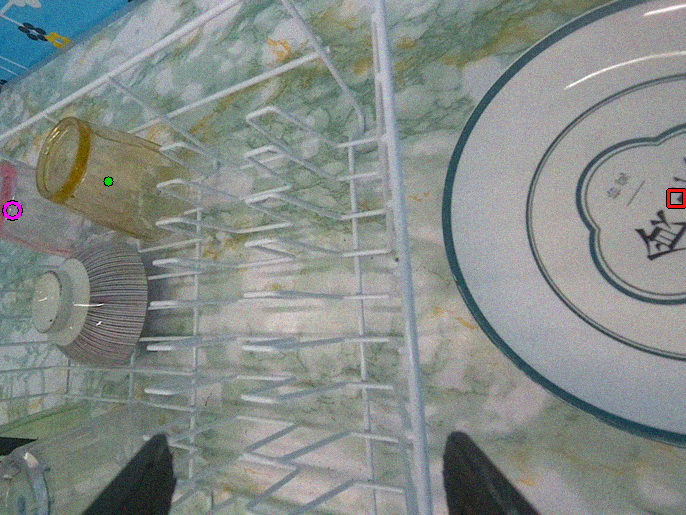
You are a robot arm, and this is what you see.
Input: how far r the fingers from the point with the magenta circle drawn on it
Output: About 36.1 cm
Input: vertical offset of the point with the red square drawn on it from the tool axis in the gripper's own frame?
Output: 2.6 cm up
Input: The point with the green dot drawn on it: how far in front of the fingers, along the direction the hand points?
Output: About 21.4 cm
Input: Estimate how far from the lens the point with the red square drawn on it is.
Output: About 16.6 cm
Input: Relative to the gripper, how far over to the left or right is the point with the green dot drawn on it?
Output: 14.7 cm left
